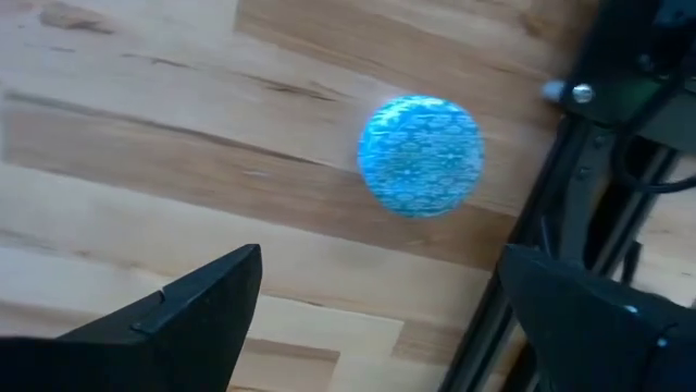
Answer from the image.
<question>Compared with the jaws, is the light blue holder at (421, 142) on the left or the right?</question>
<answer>right</answer>
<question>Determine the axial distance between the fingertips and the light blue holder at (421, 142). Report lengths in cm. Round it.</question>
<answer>8</answer>
